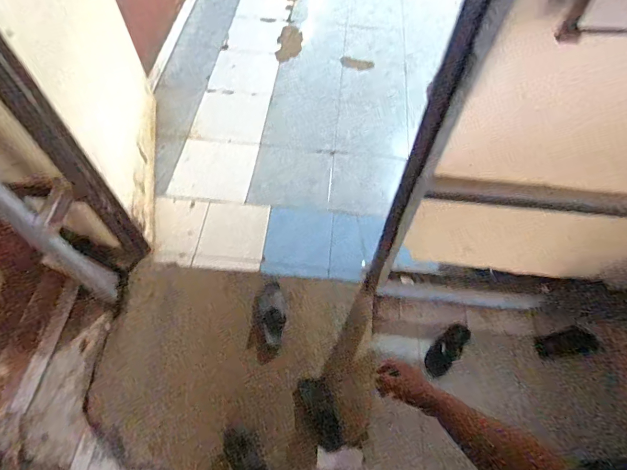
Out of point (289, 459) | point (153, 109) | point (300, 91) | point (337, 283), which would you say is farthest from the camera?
point (300, 91)

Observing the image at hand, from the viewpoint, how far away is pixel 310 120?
205.4 cm

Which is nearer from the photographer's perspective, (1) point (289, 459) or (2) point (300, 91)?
(1) point (289, 459)

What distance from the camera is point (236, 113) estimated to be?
6.719 feet

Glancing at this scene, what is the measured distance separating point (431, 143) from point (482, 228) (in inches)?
25.21

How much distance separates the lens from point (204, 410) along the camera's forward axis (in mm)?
1407

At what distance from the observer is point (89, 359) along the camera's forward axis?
1.474 metres

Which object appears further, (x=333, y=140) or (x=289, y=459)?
(x=333, y=140)

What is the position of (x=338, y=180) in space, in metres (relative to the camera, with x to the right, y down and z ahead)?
(0.124, -0.271, 1.859)

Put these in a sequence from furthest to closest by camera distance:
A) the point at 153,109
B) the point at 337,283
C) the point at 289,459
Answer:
the point at 153,109 → the point at 337,283 → the point at 289,459

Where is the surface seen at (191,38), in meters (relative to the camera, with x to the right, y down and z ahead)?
(-0.722, -1.163, 2.223)

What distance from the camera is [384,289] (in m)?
1.608

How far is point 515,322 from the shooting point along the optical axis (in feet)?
5.064

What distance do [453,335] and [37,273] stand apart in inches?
65.58

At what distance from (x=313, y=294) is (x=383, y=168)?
741 millimetres

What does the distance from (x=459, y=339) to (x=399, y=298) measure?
303mm

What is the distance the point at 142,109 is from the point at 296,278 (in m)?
1.101

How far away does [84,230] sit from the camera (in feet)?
4.571

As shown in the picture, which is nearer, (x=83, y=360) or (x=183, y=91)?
(x=83, y=360)

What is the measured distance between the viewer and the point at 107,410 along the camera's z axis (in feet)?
4.567

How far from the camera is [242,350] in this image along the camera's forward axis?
1499mm

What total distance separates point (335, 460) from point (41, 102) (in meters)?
1.436

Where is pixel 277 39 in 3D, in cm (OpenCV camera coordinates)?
(-23.0, -123.8, 238.3)
